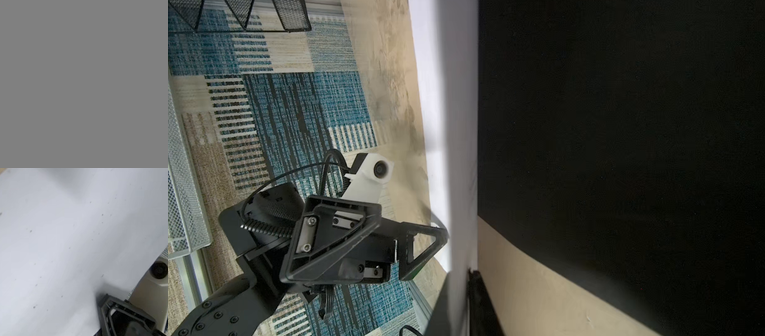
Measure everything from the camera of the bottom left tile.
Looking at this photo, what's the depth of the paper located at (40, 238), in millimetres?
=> Approximately 92 millimetres.
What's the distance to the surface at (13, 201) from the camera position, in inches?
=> Approximately 2.5 inches.
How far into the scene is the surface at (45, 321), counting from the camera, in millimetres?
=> Approximately 156 millimetres.
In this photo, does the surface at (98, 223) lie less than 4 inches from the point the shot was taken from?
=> No.
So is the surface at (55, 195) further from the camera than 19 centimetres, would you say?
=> No.
